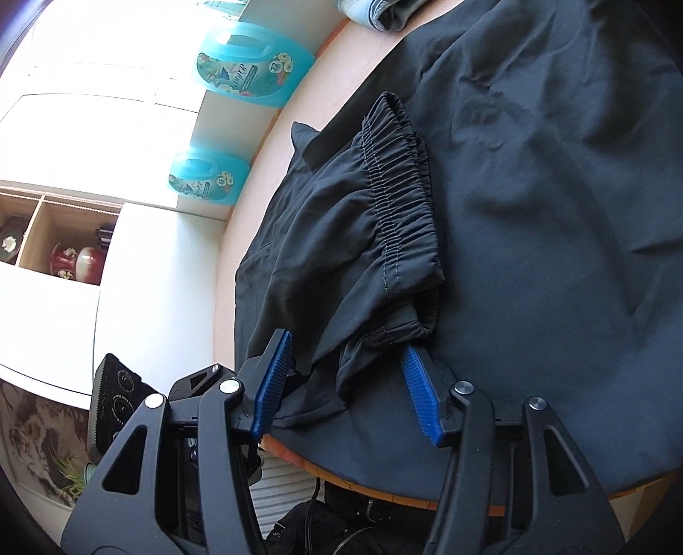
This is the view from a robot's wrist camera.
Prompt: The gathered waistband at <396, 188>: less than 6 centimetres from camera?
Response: No

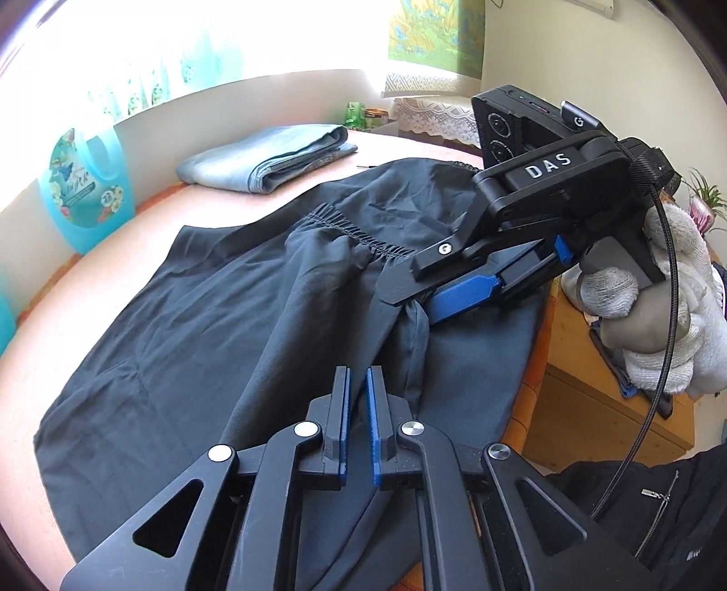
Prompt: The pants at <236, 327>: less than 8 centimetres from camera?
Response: No

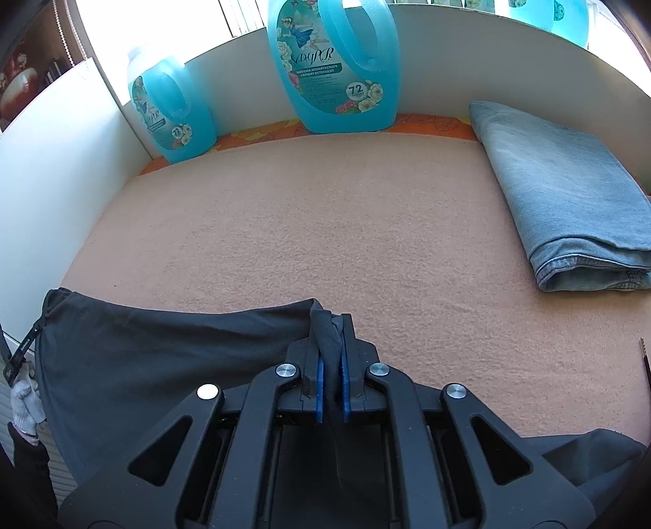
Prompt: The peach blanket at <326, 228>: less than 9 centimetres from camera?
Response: No

